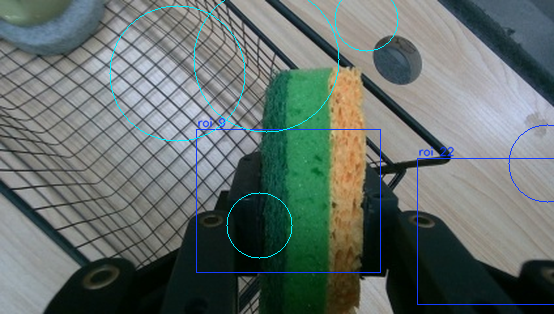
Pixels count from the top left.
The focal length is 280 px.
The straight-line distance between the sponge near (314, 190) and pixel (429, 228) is 3.0 cm.
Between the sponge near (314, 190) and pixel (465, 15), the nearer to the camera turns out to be the sponge near (314, 190).
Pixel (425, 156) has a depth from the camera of 25.2 cm.
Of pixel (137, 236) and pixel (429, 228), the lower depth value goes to pixel (429, 228).
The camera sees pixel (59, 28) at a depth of 19.9 cm.
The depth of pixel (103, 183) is 20.4 cm.
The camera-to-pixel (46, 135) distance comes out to 20.3 cm.
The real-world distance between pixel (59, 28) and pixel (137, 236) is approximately 15.7 cm.
